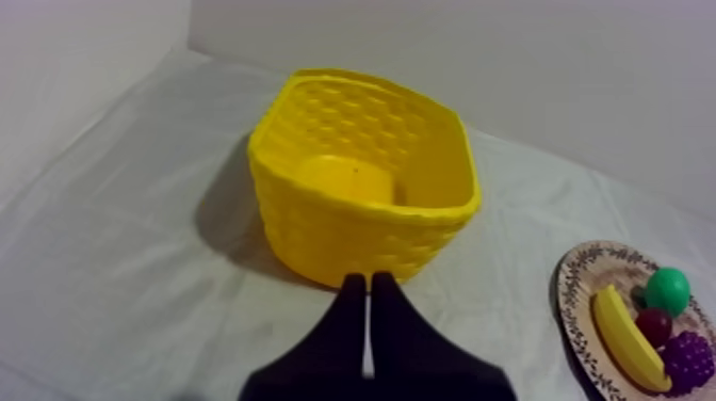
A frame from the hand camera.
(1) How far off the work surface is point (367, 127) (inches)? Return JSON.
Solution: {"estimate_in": 1.9}
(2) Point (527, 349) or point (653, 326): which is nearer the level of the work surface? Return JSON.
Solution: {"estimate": "point (527, 349)"}
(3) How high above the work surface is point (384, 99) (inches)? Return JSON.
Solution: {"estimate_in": 3.6}
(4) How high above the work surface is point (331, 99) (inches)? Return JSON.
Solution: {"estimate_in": 3.1}
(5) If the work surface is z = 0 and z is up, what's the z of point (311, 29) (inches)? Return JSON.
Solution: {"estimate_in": 3.5}
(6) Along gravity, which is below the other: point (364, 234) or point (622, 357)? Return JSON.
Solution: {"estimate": "point (622, 357)"}
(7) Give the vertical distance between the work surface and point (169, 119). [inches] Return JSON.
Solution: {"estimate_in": 0.0}
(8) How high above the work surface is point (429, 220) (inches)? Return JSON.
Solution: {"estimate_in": 4.3}
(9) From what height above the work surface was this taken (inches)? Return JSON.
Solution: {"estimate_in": 11.1}
